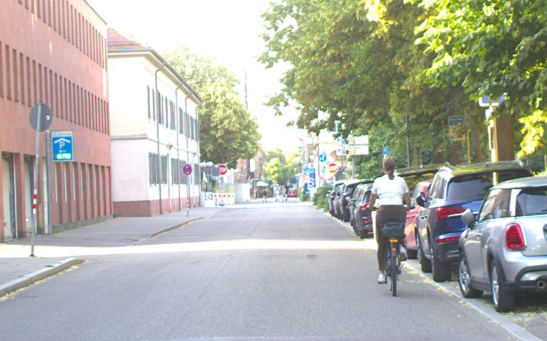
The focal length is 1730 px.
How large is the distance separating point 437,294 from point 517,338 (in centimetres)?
663

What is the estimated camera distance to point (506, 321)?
1817 centimetres

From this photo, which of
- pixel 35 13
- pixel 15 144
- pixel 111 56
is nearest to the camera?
pixel 15 144

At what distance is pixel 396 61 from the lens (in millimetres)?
50923

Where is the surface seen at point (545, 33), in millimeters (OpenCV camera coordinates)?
(5343, -2667, 33908)

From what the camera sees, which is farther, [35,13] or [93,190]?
[93,190]

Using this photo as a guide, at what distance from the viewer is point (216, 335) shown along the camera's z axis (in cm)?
1693

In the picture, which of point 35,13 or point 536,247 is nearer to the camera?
point 536,247

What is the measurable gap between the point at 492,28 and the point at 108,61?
139 ft

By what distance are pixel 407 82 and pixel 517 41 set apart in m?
16.4

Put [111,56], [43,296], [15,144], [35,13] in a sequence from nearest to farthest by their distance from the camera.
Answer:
[43,296]
[15,144]
[35,13]
[111,56]

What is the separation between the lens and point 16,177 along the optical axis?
4658 centimetres

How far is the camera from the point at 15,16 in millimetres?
47442

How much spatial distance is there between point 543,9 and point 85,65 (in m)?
37.8

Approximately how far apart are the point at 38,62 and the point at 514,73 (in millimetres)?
20435

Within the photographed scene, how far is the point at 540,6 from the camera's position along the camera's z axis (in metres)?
34.1

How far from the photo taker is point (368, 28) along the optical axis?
4832 cm

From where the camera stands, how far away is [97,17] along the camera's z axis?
2783 inches

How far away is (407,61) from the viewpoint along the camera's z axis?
5147 cm

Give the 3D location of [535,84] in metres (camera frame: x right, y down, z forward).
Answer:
(5.37, -1.76, 35.36)

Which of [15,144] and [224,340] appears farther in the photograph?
[15,144]

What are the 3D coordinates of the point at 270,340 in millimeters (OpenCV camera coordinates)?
(-33, 1599, 16281)

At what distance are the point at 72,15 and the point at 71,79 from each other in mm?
2527
